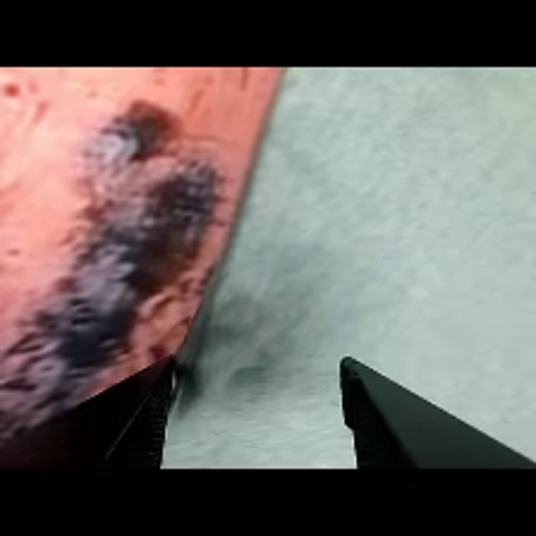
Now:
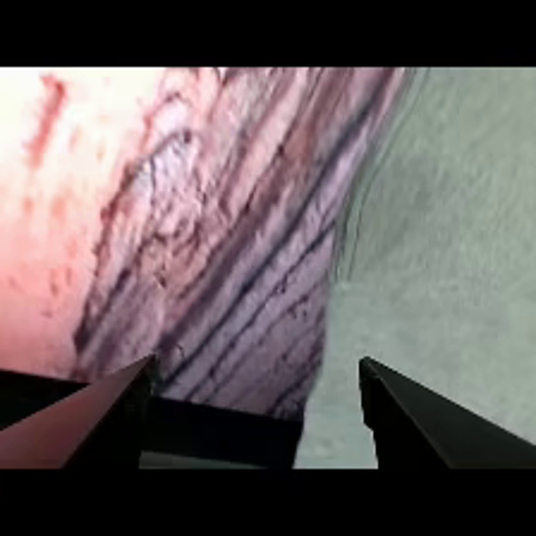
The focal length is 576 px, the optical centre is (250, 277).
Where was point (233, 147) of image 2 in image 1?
moved
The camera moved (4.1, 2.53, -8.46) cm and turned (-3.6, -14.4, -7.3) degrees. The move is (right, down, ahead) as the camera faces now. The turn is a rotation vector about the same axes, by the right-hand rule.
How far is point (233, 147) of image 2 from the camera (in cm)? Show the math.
In image 1: it moved, so can't triangulate
Estimated depth: about 24.9 cm
